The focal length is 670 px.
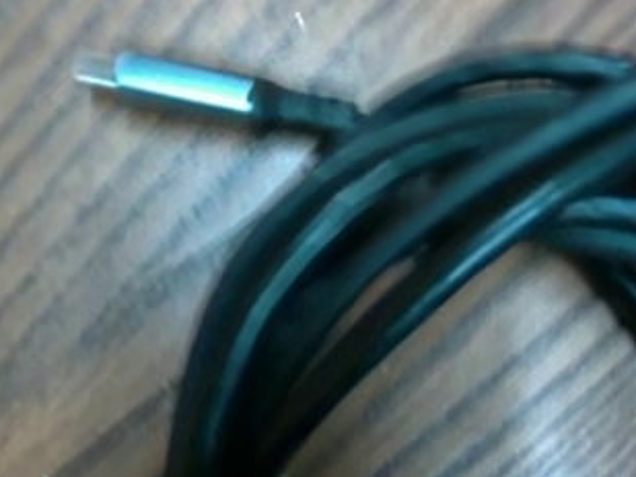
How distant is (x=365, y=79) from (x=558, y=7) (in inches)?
1.23

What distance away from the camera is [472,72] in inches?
4.19

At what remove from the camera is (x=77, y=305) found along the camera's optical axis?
4.04 inches

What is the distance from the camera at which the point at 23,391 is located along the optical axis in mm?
100

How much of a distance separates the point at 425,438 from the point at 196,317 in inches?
1.53

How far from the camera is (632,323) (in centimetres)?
10.3

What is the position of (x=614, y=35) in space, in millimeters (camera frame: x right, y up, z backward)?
(44, 31, -111)

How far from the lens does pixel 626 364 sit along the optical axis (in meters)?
0.102

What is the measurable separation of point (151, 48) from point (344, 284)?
0.052 m

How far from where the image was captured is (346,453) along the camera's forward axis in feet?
0.326

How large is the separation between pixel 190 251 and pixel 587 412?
0.063 m

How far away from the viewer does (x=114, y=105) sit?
0.356 ft

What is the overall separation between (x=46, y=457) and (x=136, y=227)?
3.9cm

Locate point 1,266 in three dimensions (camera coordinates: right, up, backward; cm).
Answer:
(-5.2, -0.4, -10.4)

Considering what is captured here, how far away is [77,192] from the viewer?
106 mm

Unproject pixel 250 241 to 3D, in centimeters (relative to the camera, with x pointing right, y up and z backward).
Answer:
(-1.1, -0.1, -10.3)

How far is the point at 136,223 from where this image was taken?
0.105 metres
